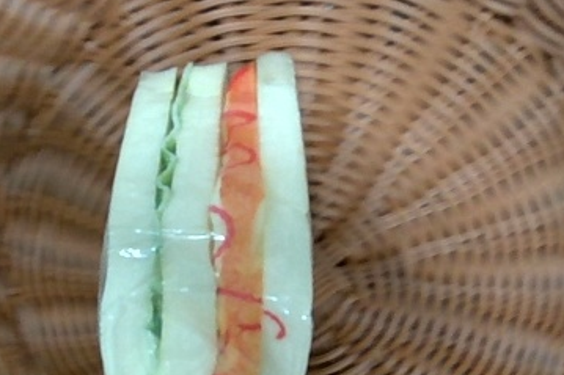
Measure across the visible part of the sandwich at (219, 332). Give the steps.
Real span ≈ 4.7 cm
Endpoints: (99, 332), (311, 332)
Span in the image = 311 - 99 = 212 px
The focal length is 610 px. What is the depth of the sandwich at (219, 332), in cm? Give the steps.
Depth = focal length * real span / span in the image = 610 * 4.7 / 212 = 13.5 cm
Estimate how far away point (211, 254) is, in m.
0.14
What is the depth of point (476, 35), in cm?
19.5
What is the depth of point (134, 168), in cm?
15.7
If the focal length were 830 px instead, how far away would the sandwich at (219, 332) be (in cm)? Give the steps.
Depth = focal length * real span / span in the image = 830 * 4.7 / 212 = 18.4 cm
